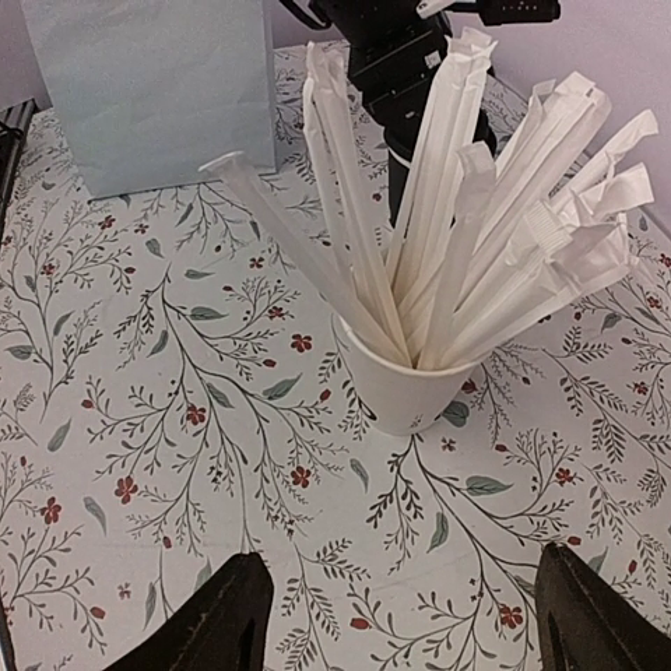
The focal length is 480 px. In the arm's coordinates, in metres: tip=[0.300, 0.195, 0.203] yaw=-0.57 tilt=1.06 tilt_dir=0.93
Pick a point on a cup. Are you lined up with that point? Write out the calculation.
Cup: at (406, 399)
Going straight down, the gripper lands at: (362, 608)
Gap right in the image ≈ 0.020 m
Gap up in the image ≈ 0.106 m
Image right, in the arm's axes = (cos(yaw), sin(yaw)) = (cos(-0.57), sin(-0.57)) = (0.842, -0.540)
Image up, in the arm's axes = (-sin(yaw), cos(yaw)) = (0.540, 0.842)
Move = gap right × image right + gap up × image up = 0.020 × (0.842, -0.540) + 0.106 × (0.540, 0.842) = (0.074, 0.078) m
Goal = tip + move = (0.300, 0.195) + (0.074, 0.078) = (0.374, 0.273) m
Distance to move = √(0.074² + 0.078²) = 0.108 m
Lined up (within 0.02 m)? 0.108 ≥ 0.02, so no
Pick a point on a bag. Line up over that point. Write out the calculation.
Bag: at (160, 84)
Going straight down, the gripper lands at: (362, 608)
Gap right in the image ≈ -0.197 m
Gap up in the image ≈ 0.375 m
Image right, in the arm's axes = (cos(yaw), sin(yaw)) = (cos(-0.57), sin(-0.57)) = (0.842, -0.540)
Image up, in the arm's axes = (-sin(yaw), cos(yaw)) = (0.540, 0.842)
Move = gap right × image right + gap up × image up = -0.197 × (0.842, -0.540) + 0.375 × (0.540, 0.842) = (0.037, 0.422) m
Goal = tip + move = (0.300, 0.195) + (0.037, 0.422) = (0.337, 0.617) m
Distance to move = √(0.037² + 0.422²) = 0.424 m
Lined up already (within 0.02 m)? 0.424 ≥ 0.02, so no
